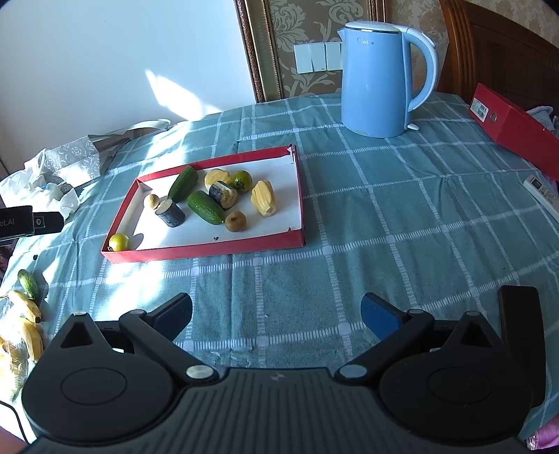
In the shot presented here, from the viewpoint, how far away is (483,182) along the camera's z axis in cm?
36.2

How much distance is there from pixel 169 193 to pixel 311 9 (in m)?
0.60

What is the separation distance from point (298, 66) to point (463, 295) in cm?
68.4

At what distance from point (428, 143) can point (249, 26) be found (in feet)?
1.71

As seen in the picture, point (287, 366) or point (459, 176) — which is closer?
point (287, 366)

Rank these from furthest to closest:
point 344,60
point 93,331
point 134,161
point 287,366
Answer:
1. point 134,161
2. point 344,60
3. point 287,366
4. point 93,331

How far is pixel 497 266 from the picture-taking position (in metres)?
0.27

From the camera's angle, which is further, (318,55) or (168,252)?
(318,55)

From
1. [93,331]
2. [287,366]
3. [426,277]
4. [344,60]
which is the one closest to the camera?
[93,331]

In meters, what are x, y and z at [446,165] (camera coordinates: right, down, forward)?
(0.317, -0.125, 0.403)

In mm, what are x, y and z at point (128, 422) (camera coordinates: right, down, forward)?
(-29, 37, 35)

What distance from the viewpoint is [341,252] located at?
0.33 metres

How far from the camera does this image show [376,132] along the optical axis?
475 millimetres

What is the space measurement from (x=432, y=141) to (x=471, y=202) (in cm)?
18.4

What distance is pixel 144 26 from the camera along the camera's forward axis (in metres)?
0.52

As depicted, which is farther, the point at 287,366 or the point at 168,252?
the point at 168,252

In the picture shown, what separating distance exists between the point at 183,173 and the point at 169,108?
49.7 centimetres

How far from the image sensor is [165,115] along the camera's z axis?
30.64 inches

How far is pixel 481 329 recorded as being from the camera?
0.208 ft

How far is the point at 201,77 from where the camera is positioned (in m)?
0.69

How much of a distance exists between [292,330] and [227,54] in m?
0.75

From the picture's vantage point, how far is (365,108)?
17.84 inches

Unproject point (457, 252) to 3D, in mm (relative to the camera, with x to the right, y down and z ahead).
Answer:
(247, 27, 295)
